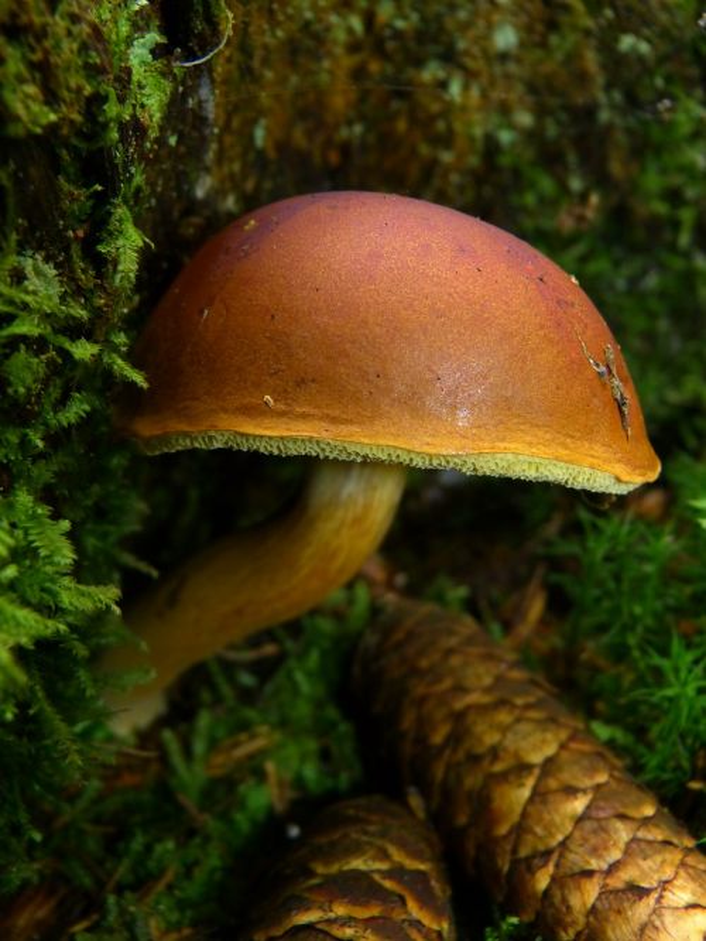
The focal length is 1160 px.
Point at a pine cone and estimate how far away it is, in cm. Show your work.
Position in the image: (357, 879)
Opposite edges: (259, 904), (439, 862)
Size in the image = sqrt((439 - 259)^2 + (904 - 862)^2) = 185 px
True size: about 2.8 cm
Distance = focal length * true size / size in the image = 1160 * 2.8 / 185 = 17.6 cm
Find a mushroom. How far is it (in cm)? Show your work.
Position in the image: (362, 396)
Opposite edges: (108, 659), (565, 273)
Size in the image = sqrt((565 - 108)^2 + (659 - 273)^2) = 598 px
True size: about 8.6 cm
Distance = focal length * true size / size in the image = 1160 * 8.6 / 598 = 16.7 cm
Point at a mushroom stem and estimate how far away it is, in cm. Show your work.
Position in the image: (254, 580)
Opposite edges: (108, 695), (401, 469)
Size in the image = sqrt((401 - 108)^2 + (695 - 469)^2) = 370 px
True size: about 6.6 cm
Distance = focal length * true size / size in the image = 1160 * 6.6 / 370 = 20.7 cm
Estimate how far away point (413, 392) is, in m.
0.159
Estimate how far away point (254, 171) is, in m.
0.214
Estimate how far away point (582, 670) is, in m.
0.229
